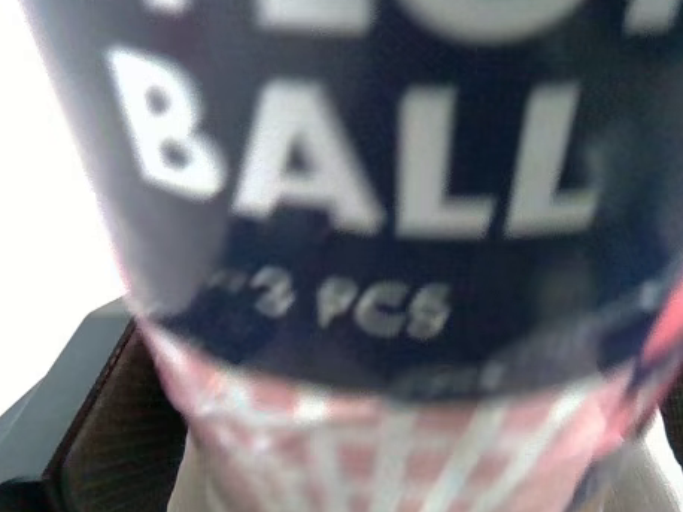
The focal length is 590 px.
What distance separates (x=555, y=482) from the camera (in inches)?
2.42

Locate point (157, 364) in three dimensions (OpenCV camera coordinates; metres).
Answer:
(-0.021, 0.013, 0.070)

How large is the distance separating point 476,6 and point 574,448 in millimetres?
46

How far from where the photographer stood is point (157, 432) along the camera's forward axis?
7.3 centimetres

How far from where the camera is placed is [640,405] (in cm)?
6.5

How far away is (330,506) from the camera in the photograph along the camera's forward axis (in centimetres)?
6.1

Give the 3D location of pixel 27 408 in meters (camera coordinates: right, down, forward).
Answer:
(-0.032, 0.015, 0.062)

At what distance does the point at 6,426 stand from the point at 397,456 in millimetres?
39

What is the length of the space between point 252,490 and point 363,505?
0.014 m

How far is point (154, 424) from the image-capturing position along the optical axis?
7.2cm

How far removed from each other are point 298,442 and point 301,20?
1.52 inches

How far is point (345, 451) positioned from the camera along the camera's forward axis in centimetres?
5.7

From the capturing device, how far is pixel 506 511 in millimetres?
61

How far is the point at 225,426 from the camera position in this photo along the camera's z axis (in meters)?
0.062

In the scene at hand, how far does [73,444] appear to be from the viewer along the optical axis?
0.059 m

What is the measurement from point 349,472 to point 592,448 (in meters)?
0.027

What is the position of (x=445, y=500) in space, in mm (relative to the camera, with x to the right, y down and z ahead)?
(10, 24, 58)
